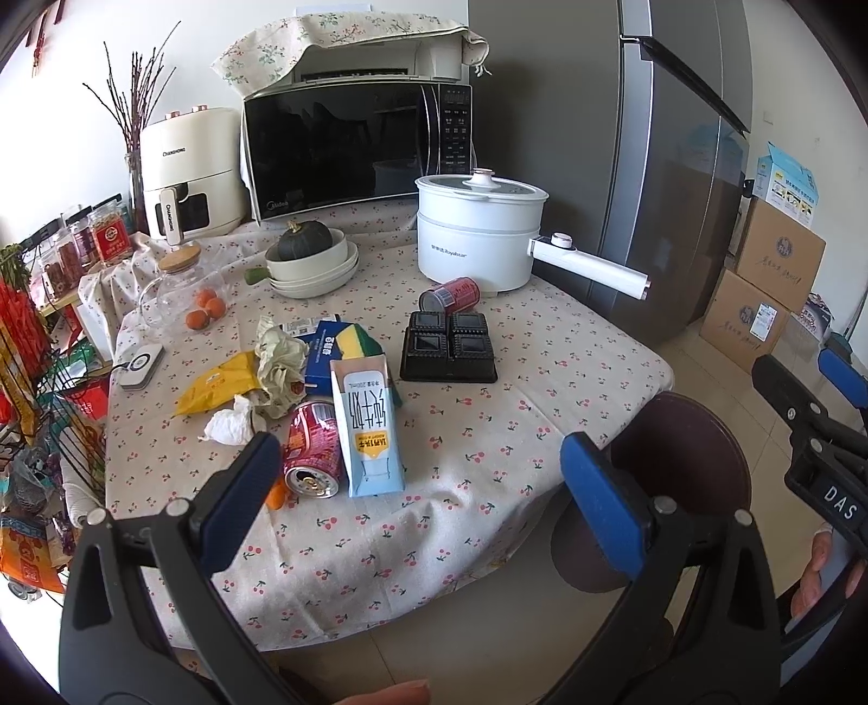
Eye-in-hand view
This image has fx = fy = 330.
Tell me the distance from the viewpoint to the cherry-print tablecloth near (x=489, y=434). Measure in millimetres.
It's roughly 317 mm from the lens.
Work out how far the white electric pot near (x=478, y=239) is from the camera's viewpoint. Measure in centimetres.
It's about 49.2 cm away.
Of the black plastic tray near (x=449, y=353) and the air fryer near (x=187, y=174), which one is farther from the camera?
The air fryer is farther.
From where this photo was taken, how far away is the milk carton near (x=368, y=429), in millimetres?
Approximately 268 mm.
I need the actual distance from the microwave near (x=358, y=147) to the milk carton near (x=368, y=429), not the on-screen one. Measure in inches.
Looks like 20.6 in.
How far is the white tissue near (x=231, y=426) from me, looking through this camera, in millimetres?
It's roughly 280 mm from the lens.
